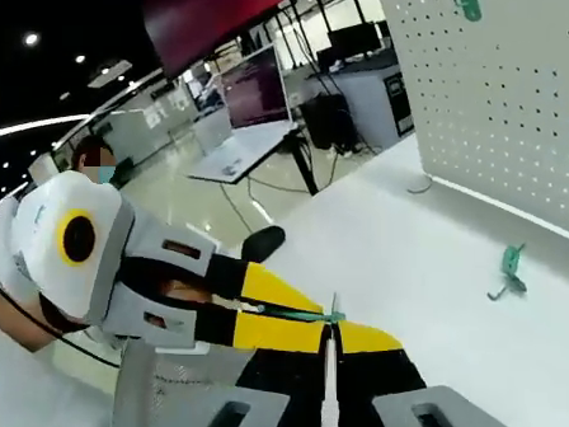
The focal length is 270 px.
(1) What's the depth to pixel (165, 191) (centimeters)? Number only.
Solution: 442.7
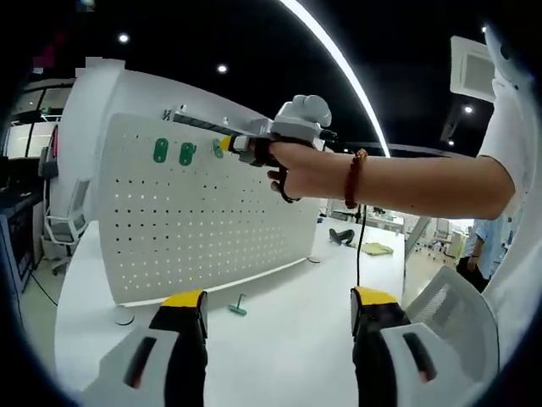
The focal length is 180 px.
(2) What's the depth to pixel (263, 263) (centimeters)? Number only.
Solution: 53.0
